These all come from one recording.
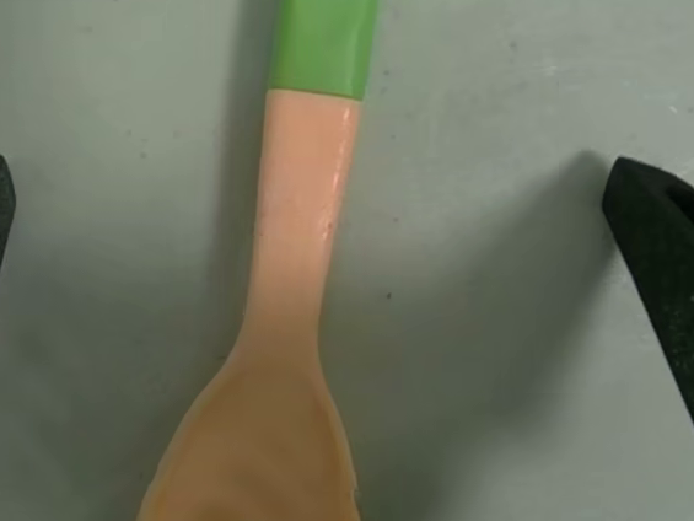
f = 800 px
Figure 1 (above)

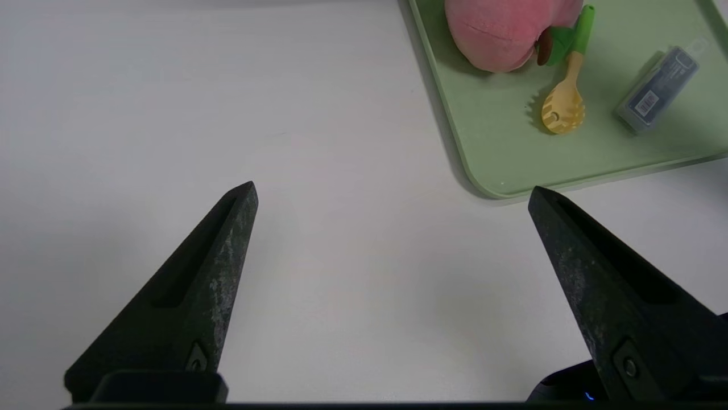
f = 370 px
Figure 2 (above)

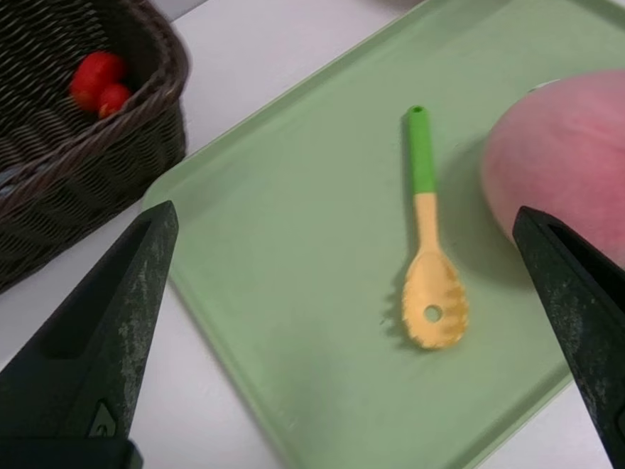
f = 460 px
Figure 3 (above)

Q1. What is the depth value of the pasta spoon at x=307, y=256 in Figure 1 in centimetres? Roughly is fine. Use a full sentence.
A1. From where the picture was taken, the pasta spoon at x=307, y=256 in Figure 1 is about 11 centimeters away.

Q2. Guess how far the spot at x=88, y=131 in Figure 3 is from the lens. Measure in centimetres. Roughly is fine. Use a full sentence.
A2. From the lens, the spot at x=88, y=131 in Figure 3 is about 25 centimeters away.

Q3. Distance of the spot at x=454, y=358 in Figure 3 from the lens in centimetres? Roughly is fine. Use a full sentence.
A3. The camera is separated from the spot at x=454, y=358 in Figure 3 by 26 centimeters.

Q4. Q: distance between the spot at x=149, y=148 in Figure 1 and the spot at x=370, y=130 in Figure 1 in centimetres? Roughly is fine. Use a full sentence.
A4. Measured in 3D, the distance from the spot at x=149, y=148 in Figure 1 to the spot at x=370, y=130 in Figure 1 is 4 centimeters.

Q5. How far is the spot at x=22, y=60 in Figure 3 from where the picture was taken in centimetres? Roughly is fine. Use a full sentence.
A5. Seen from the camera, the spot at x=22, y=60 in Figure 3 lies at a depth of 36 centimeters.

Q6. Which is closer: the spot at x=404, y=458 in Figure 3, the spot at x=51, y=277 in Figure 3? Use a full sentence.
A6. Depth-wise, of the spot at x=404, y=458 in Figure 3 and the spot at x=51, y=277 in Figure 3, the nearer is the spot at x=404, y=458 in Figure 3.

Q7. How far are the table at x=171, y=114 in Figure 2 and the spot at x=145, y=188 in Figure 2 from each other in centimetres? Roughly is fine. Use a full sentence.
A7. In the real scene, the table at x=171, y=114 in Figure 2 and the spot at x=145, y=188 in Figure 2 are separated by 6 centimeters, point to point.

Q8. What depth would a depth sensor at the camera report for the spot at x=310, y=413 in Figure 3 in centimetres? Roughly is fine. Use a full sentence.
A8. The distance from the camera to the spot at x=310, y=413 in Figure 3 is 26 centimeters.

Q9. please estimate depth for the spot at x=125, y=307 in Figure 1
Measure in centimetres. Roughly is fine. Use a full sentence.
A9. The spot at x=125, y=307 in Figure 1 is at a depth of 13 centimeters.

